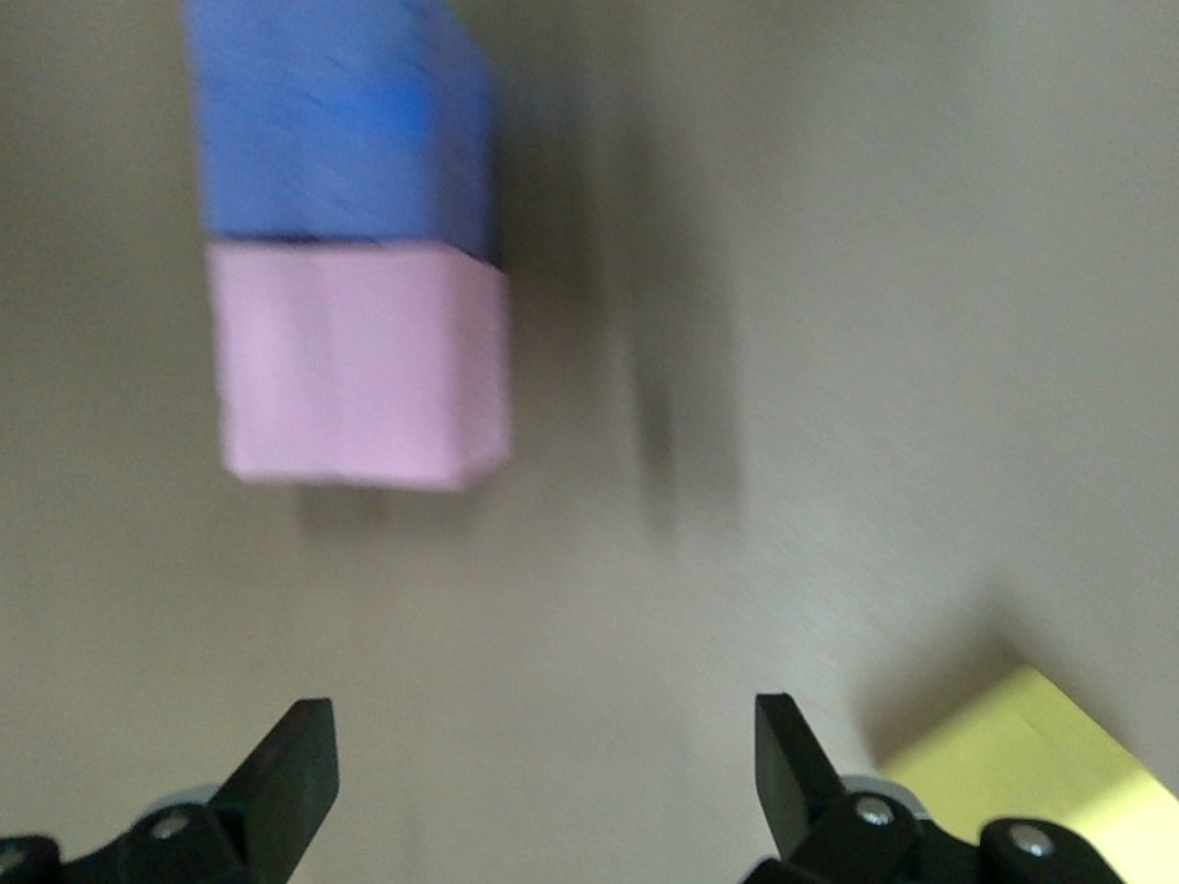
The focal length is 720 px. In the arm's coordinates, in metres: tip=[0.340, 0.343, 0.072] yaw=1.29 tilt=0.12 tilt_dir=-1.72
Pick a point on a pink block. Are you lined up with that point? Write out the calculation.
Pink block: pixel (361, 354)
Going straight down, the gripper lands at: (587, 591)
Offset right in the image ≈ -0.047 m
Offset up in the image ≈ 0.081 m
Image right, in the arm's axes = (cos(yaw), sin(yaw)) = (cos(1.29), sin(1.29)) = (0.277, 0.961)
Image up, in the arm's axes = (-sin(yaw), cos(yaw)) = (-0.961, 0.277)
Move = offset right * image right + offset up * image up = -0.047 * (0.277, 0.961) + 0.081 * (-0.961, 0.277) = (-0.091, -0.023) m
New position = tip + move = (0.340, 0.343) + (-0.091, -0.023) = (0.249, 0.320) m
Distance to move = sqrt((-0.091)^2 + (-0.023)^2) = 0.094 m
Lined up (within 0.02 m)? 0.094 >= 0.02, so no
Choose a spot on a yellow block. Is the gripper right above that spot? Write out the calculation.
Yellow block: pixel (1021, 754)
Going straight down, the gripper lands at: (587, 591)
Offset right in the image ≈ 0.130 m
Offset up in the image ≈ -0.037 m
Image right, in the arm's axes = (cos(yaw), sin(yaw)) = (cos(1.29), sin(1.29)) = (0.277, 0.961)
Image up, in the arm's axes = (-sin(yaw), cos(yaw)) = (-0.961, 0.277)
Move = offset right * image right + offset up * image up = 0.130 * (0.277, 0.961) + (-0.037) * (-0.961, 0.277) = (0.072, 0.115) m
New position = tip + move = (0.340, 0.343) + (0.072, 0.115) = (0.412, 0.458) m
Distance to move = sqrt(0.072^2 + 0.115^2) = 0.136 m
Lined up (within 0.02 m)? 0.136 >= 0.02, so no
